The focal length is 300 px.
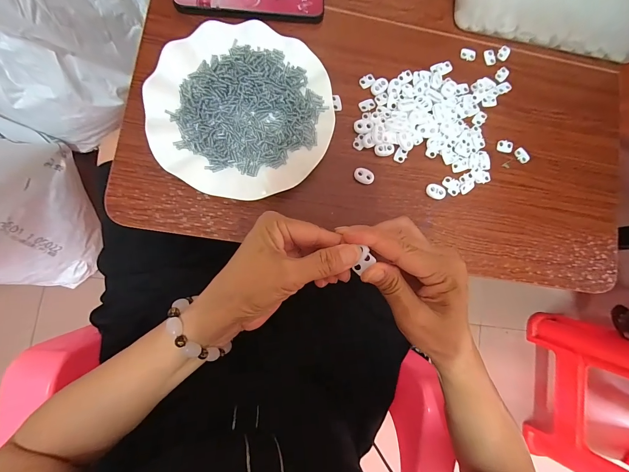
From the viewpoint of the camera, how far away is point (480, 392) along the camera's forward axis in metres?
0.27

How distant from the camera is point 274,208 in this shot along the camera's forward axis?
32.2cm

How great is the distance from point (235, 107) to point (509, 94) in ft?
1.08

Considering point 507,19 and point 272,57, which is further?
point 507,19

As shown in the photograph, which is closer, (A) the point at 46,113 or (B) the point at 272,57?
(B) the point at 272,57

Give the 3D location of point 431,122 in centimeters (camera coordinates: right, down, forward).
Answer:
(13.4, -13.0, 34.3)

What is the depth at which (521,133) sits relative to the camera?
362 mm

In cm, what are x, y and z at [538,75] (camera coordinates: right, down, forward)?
(28.2, -20.2, 37.6)

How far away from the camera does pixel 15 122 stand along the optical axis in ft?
1.91

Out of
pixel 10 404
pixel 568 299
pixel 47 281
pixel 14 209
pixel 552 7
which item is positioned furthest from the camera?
pixel 568 299

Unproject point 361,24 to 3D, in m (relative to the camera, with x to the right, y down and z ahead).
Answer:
(0.057, -0.254, 0.359)

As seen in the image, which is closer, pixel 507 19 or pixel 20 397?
pixel 20 397

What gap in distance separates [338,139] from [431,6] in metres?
0.21

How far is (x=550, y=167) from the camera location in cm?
36.4

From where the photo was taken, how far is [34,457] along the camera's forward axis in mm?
224

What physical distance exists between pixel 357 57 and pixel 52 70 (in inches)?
21.17

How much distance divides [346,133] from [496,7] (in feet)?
0.79

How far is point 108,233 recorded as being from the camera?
0.40m

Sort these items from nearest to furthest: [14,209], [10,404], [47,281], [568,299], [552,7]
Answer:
[10,404] → [552,7] → [14,209] → [47,281] → [568,299]

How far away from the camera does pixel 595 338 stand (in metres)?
0.77

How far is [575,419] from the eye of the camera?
2.441 ft

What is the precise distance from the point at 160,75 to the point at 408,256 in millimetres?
300

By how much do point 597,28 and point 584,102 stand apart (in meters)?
0.09
